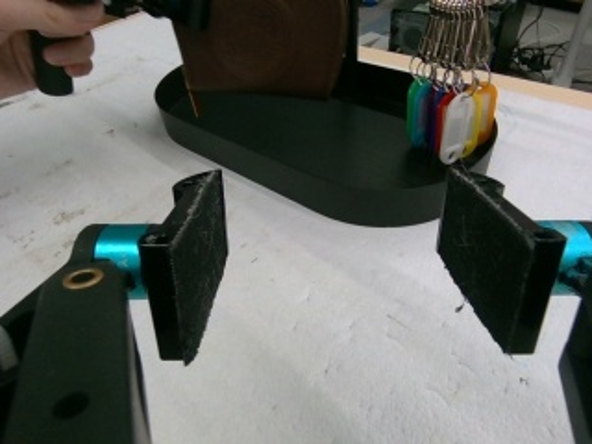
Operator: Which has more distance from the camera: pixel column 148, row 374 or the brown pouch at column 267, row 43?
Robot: The brown pouch at column 267, row 43 is deeper.
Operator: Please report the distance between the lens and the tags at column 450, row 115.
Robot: 0.251 m or so.
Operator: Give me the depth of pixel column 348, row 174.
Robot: About 0.288 m from the camera.
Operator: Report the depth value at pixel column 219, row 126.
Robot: About 0.356 m from the camera.
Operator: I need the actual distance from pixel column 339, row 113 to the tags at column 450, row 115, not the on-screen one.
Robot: That's roughly 0.121 m.
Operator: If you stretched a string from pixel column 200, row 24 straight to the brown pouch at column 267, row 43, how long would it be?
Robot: Around 0.042 m, point to point.
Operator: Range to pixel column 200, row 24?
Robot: 0.246 m from the camera.
